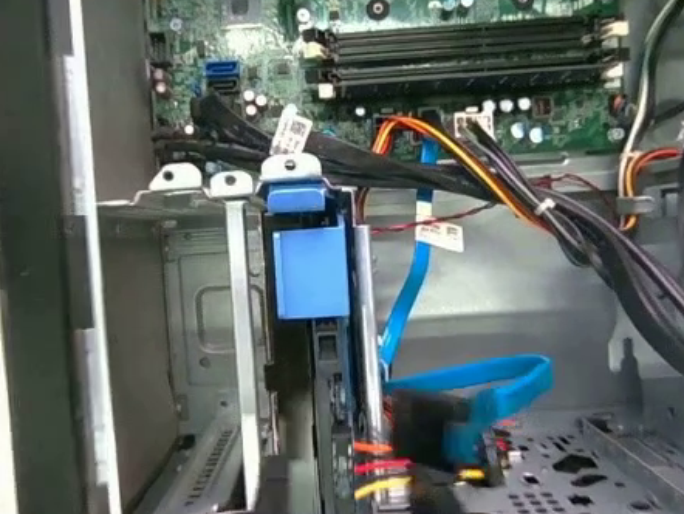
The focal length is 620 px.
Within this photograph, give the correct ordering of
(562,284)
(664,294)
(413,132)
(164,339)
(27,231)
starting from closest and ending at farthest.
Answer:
(27,231) < (664,294) < (413,132) < (164,339) < (562,284)

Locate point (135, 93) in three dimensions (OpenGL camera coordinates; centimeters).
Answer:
(-9.6, 7.6, -27.9)

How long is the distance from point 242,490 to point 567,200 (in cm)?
18.6

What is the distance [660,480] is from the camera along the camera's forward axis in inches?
10.06

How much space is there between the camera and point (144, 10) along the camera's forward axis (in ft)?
1.02

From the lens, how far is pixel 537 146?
32.5cm

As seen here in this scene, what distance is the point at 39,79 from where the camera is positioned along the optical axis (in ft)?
0.53

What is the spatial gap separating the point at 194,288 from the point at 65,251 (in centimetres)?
16.7

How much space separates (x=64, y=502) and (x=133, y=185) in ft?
0.47

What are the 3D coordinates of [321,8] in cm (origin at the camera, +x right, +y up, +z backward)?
(-1.1, 13.0, -31.8)

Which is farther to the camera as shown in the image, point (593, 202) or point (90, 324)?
point (593, 202)

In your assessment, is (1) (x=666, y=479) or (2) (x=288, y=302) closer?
(2) (x=288, y=302)

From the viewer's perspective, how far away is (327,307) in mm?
183

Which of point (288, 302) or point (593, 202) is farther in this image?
point (593, 202)

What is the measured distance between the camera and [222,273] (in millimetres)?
333

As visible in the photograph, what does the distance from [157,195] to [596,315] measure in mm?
259

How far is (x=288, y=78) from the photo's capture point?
1.041 feet

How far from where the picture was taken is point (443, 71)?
31.2 centimetres

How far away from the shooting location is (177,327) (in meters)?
0.33

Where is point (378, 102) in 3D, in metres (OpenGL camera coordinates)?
(0.018, 0.079, -0.316)

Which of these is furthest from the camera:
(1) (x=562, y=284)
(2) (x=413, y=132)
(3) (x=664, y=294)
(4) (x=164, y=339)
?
(1) (x=562, y=284)

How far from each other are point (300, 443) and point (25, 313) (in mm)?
88

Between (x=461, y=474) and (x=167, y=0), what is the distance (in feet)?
0.88
